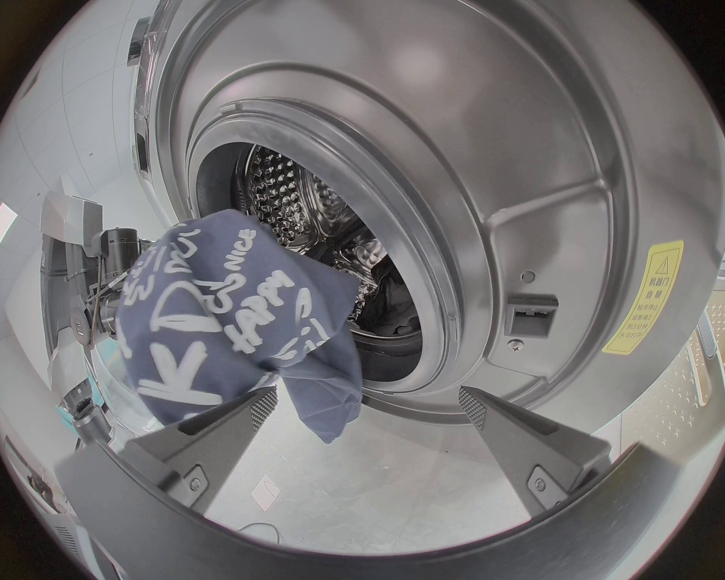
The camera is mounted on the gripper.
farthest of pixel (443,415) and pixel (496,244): Pixel (443,415)
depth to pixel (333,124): 0.06 metres
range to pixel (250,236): 0.11 metres
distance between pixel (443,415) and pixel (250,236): 0.26 metres
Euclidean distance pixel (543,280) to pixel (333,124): 0.10 metres
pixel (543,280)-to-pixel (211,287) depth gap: 0.04 metres
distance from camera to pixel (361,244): 0.49 metres
